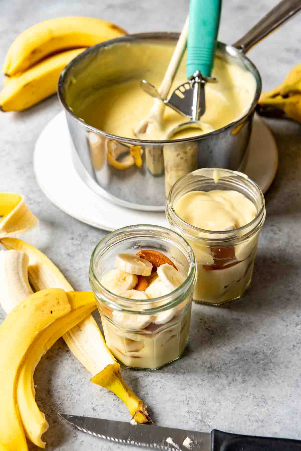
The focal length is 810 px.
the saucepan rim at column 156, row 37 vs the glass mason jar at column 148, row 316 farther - The saucepan rim.
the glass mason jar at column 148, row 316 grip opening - 7.0cm.
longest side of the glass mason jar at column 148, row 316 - 10.5cm.
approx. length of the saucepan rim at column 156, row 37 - 18.8cm.
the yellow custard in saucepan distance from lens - 80.3cm.
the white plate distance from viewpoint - 73.7cm.
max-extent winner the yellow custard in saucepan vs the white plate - The white plate.
